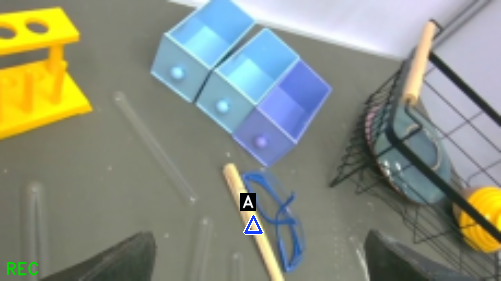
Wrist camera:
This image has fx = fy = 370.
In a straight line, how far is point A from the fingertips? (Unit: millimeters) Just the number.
339
